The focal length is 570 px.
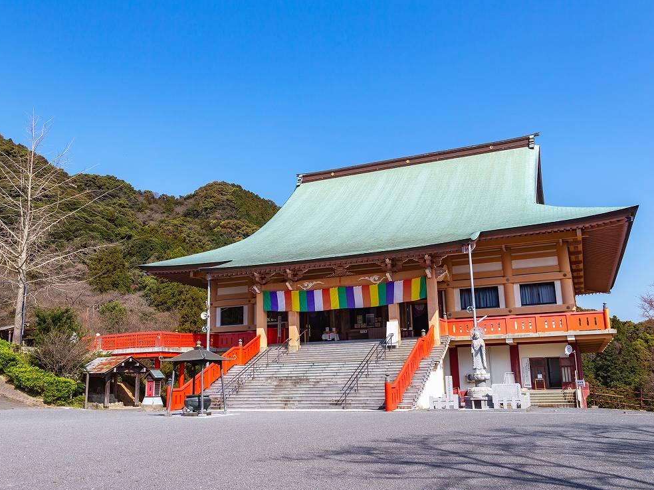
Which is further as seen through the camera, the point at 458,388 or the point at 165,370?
the point at 165,370

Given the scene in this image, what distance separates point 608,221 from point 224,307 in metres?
17.1

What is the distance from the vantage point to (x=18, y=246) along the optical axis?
1008 inches

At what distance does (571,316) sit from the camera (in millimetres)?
20258

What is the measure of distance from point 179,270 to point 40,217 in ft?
27.1

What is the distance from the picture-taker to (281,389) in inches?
752

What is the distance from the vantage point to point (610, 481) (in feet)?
17.7

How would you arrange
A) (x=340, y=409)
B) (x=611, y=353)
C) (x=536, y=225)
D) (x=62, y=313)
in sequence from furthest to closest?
1. (x=611, y=353)
2. (x=62, y=313)
3. (x=536, y=225)
4. (x=340, y=409)

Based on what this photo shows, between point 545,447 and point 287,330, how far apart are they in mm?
19427

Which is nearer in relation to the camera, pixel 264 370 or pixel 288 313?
pixel 264 370

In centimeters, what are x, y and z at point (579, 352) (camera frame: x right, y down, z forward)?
(990, 423, 2244)

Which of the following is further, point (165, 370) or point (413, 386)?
point (165, 370)

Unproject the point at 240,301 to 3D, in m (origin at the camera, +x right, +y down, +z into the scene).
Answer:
(-4.15, 2.72, 27.37)

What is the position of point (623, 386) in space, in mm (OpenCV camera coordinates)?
(20305, 9665, 39230)

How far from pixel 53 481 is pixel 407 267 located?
1824 cm

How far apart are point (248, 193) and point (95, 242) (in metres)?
29.5

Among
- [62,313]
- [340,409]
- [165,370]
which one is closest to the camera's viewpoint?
[340,409]

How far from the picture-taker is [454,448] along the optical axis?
7.48 m

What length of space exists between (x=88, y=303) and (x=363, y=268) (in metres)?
26.0

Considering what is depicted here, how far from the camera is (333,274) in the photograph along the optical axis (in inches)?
957

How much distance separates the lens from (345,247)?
2303cm

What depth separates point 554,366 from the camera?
71.6 ft

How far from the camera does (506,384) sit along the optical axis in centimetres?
1744
